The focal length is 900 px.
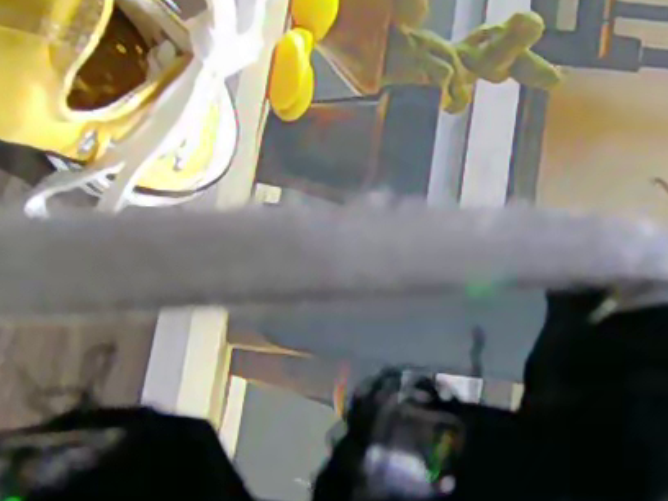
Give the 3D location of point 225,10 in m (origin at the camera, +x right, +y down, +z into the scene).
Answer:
(-0.032, -0.074, 0.283)

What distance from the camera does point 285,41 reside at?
0.561 metres

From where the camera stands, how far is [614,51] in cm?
51.4

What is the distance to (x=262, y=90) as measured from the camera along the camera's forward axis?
0.555 metres

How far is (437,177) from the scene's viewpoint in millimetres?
520

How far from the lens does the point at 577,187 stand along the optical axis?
0.503 metres

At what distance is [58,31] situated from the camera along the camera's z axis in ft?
0.723

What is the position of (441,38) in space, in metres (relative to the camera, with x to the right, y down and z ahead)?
(0.067, -0.128, 0.540)

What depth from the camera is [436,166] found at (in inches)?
20.55

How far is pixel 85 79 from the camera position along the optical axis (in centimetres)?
26.2

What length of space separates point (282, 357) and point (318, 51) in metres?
0.188

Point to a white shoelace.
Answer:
[234,257]
